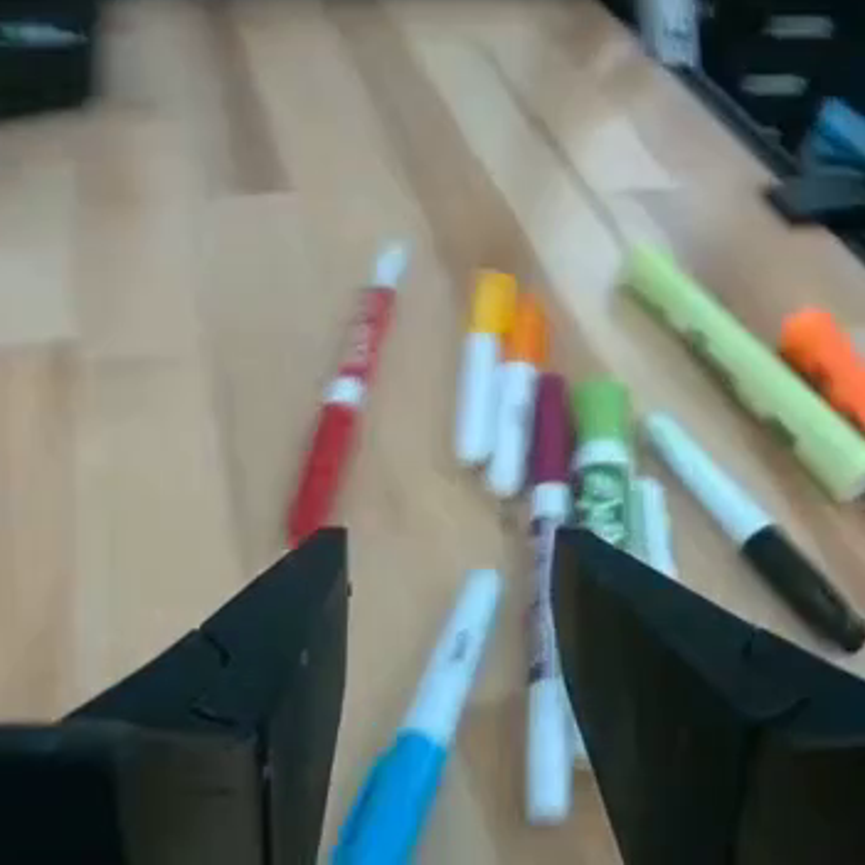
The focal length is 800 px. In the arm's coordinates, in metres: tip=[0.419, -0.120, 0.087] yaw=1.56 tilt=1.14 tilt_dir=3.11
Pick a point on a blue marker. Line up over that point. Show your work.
Blue marker: pixel (415, 720)
Where the gripper would land: (418, 798)
Offset right in the picture ≈ 0.000 m
Offset up in the picture ≈ 0.017 m
Picture right, in the arm's axes = (cos(yaw), sin(yaw)) = (cos(1.56), sin(1.56)) = (0.011, 1.000)
Picture up, in the arm's axes = (-sin(yaw), cos(yaw)) = (-1.000, 0.011)
Move = offset right · picture right + offset up · picture up = 0.000 · (0.011, 1.000) + 0.017 · (-1.000, 0.011) = (-0.017, 0.000) m
Target = tip + move = (0.419, -0.120) + (-0.017, 0.000) = (0.402, -0.120) m
Distance to move = √((-0.017)² + 0.000²) = 0.017 m
Already lined up (within 0.02 m)? 0.017 < 0.02, so yes
